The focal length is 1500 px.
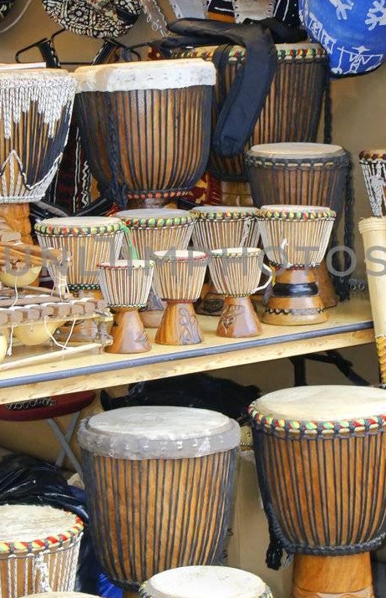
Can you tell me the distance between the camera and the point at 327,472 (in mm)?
3858

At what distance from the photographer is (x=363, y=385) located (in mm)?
4736

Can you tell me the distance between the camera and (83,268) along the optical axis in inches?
159

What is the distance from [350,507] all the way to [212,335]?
0.63 metres

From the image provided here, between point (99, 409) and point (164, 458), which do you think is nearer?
point (164, 458)

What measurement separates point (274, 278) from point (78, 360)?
0.78 m

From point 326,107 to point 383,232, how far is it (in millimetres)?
764

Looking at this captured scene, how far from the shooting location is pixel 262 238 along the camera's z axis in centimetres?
430

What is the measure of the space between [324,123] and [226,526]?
61.1 inches

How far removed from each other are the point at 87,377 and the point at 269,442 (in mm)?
521

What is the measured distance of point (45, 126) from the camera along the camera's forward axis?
14.1 ft

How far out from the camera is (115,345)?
3.93 m

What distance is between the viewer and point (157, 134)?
14.3 feet

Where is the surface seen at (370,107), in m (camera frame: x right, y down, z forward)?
(0.57, -0.61, 4.80)

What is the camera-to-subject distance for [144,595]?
3438 millimetres

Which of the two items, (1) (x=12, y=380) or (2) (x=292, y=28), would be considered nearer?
(1) (x=12, y=380)

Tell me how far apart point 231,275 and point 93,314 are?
1.64 feet

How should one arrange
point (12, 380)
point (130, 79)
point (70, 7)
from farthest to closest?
point (70, 7) > point (130, 79) > point (12, 380)

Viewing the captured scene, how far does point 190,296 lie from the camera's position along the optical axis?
13.2 feet

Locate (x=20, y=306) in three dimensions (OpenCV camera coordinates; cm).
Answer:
(-42, 2, 367)

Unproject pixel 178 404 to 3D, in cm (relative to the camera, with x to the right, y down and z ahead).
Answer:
(-5, 33, 470)

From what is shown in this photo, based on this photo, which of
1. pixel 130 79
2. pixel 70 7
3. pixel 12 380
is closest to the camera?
pixel 12 380
